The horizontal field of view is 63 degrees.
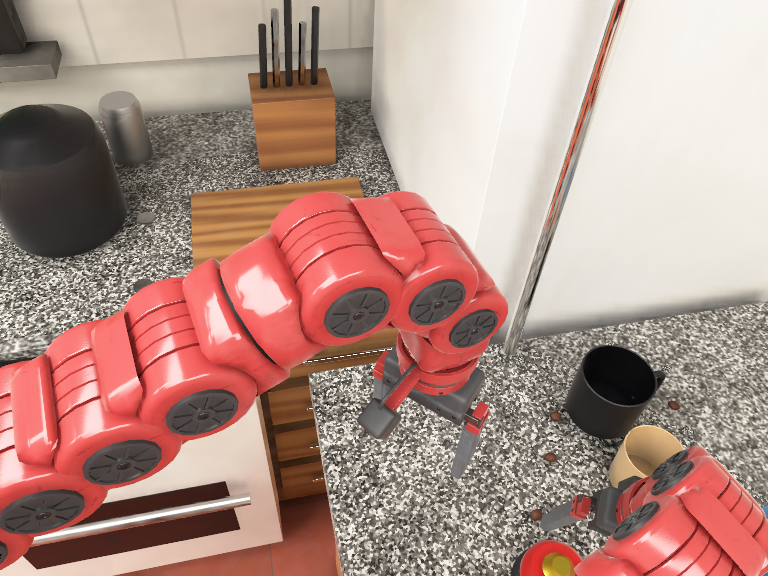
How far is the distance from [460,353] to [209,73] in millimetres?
1349

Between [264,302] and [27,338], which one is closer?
[264,302]

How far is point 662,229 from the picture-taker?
3.560ft

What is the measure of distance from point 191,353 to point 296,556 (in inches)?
62.32

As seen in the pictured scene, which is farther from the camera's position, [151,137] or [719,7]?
[151,137]

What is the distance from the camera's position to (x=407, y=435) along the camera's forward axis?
104.2 cm

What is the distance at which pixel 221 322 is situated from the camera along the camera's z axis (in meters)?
0.37

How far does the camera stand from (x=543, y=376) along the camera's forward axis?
1134 mm

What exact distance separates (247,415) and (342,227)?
943 millimetres

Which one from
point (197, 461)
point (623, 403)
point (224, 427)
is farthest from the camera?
point (197, 461)

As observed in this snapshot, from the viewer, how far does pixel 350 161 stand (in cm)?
153.0

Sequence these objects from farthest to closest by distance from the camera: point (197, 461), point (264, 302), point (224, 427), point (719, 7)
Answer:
point (197, 461)
point (719, 7)
point (224, 427)
point (264, 302)

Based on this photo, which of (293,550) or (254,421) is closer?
(254,421)

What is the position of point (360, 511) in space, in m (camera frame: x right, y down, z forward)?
(-0.035, 0.337, 0.953)

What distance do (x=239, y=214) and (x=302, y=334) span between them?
1.03 m

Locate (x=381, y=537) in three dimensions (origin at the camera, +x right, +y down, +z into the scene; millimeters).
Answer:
(-4, 366, 928)

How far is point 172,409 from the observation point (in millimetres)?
368

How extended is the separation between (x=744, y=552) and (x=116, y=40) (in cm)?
153.5

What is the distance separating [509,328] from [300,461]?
0.78 metres

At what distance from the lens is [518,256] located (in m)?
1.05

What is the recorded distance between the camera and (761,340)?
3.981ft

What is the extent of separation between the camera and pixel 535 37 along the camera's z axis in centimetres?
75.9

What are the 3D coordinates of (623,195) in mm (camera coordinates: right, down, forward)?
(379, -146, 1000)
